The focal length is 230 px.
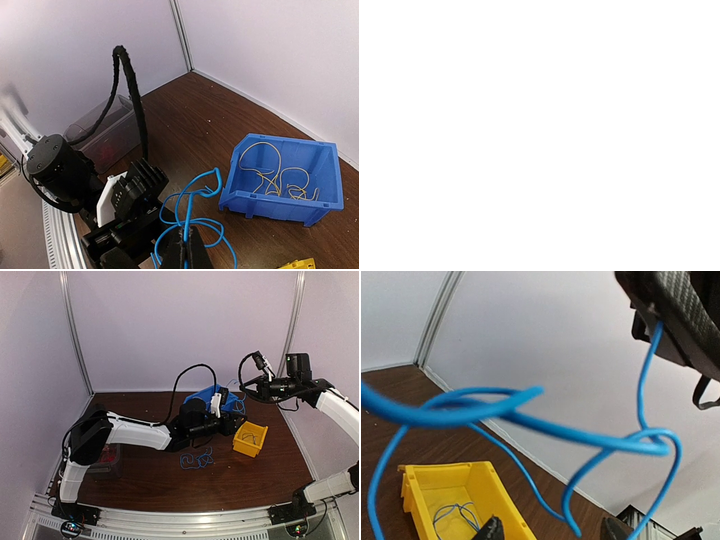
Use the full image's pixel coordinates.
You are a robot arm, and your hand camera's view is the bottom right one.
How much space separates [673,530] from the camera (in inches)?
19.26

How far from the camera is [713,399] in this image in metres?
0.40

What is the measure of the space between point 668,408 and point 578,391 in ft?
0.65

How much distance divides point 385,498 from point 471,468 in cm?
13.7

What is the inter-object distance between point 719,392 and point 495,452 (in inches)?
19.45

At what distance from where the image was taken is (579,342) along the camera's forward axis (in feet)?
1.54

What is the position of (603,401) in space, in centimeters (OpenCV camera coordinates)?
(13.6, -1.0, 48.0)

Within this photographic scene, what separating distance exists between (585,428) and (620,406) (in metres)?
0.09

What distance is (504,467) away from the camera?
0.44m

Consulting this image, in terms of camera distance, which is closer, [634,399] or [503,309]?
[634,399]

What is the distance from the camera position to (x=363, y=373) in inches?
16.42

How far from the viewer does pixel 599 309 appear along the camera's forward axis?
439 millimetres

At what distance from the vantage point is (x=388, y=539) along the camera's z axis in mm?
205

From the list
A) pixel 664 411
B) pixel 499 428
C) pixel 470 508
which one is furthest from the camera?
pixel 499 428

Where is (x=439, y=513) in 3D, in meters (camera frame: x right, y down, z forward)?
(-0.143, 0.150, 0.278)

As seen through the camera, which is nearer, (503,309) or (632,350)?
(632,350)

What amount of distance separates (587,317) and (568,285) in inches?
3.25

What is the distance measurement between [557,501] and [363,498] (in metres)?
0.34

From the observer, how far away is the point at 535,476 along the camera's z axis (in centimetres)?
45.9

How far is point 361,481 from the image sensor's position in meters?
0.24

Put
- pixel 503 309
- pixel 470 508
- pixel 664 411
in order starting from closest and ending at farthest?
pixel 470 508 < pixel 664 411 < pixel 503 309

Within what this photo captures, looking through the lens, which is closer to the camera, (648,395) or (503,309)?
(648,395)

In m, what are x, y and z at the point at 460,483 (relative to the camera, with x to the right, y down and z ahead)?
(-0.127, 0.122, 0.334)
